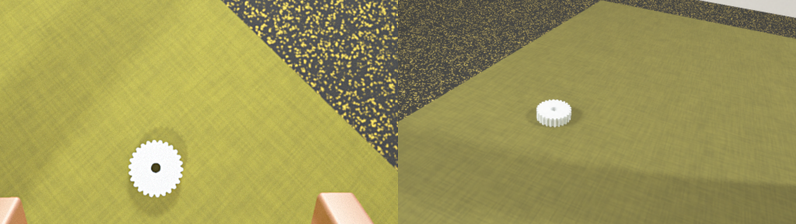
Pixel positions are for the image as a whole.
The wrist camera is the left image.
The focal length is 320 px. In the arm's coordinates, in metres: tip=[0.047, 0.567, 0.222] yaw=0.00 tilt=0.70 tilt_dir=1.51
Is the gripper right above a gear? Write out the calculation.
Gear: at (159, 178)
Going straight down, the gripper lands at: (156, 175)
Error right in the image ≈ 0.004 m
Error up in the image ≈ -0.003 m
Image right, in the arm's axes = (cos(yaw), sin(yaw)) = (cos(0.00), sin(0.00)) = (1.000, 0.000)
Image up, in the arm's axes = (-sin(yaw), cos(yaw)) = (0.000, 1.000)
Move = error right * image right + error up * image up = 0.004 * (1.000, 0.000) + (-0.003) * (0.000, 1.000) = (0.004, -0.003) m
New position = tip + move = (0.047, 0.567) + (0.004, -0.003) = (0.051, 0.564) m
Length of the move = sqrt(0.004^2 + (-0.003)^2) = 0.005 m
Lined up (within 0.02 m)? 0.005 < 0.02, so yes
